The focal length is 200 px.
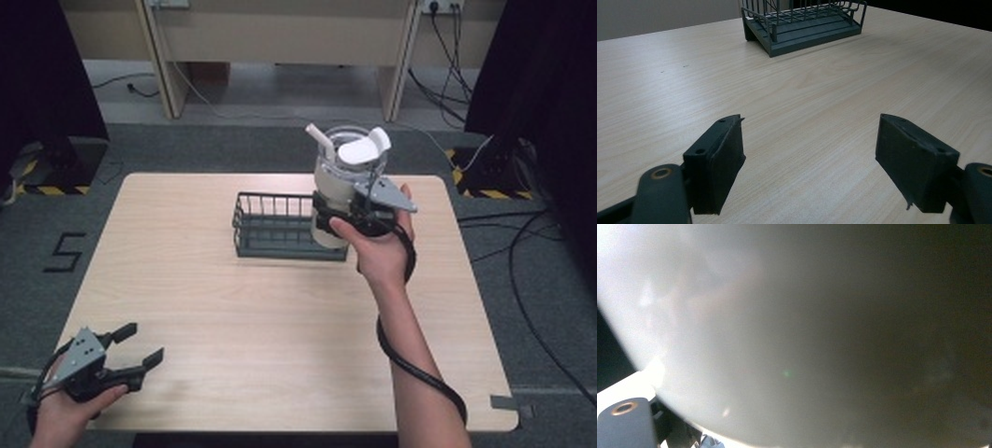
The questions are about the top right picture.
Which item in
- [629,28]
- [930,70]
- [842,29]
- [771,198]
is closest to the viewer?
[771,198]

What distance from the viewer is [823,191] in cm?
16.1

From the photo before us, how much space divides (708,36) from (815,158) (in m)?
0.359

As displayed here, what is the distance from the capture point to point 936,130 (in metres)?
0.217

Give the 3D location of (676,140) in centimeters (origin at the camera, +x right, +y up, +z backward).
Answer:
(-11.6, -2.9, -19.9)

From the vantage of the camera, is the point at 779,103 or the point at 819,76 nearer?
the point at 779,103

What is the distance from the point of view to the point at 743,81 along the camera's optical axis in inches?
11.12

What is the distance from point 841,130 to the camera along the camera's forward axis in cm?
21.4

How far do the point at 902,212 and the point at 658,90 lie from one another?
0.987ft

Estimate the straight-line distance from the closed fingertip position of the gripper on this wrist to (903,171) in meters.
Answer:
0.049

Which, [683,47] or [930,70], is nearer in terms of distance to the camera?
[930,70]

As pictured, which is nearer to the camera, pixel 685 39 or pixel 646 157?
pixel 646 157

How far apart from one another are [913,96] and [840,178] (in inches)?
6.70

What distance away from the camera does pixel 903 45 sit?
15.65 inches

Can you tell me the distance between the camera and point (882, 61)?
33.8 cm

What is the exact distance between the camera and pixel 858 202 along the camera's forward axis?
155 millimetres

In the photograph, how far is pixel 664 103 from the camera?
9.53 inches

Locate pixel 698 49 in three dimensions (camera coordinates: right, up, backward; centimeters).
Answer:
(-17.1, 11.3, -36.4)

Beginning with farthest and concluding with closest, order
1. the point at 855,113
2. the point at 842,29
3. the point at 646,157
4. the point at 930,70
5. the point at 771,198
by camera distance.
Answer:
the point at 842,29
the point at 930,70
the point at 855,113
the point at 646,157
the point at 771,198

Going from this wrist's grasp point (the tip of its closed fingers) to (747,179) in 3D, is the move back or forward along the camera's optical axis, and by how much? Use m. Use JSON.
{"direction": "forward", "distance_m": 0.055}

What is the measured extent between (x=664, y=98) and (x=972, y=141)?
0.351 m

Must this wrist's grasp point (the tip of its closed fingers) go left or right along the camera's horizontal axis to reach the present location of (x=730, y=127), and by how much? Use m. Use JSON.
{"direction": "left", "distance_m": 0.037}

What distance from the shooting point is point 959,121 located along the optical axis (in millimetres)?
228

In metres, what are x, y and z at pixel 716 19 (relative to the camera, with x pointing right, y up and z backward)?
(-0.594, 0.714, -1.550)

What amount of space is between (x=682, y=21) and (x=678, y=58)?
133.4 centimetres

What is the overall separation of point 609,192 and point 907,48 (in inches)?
18.45

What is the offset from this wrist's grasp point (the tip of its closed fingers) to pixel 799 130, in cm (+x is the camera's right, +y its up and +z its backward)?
(-0.4, -1.3, -10.0)
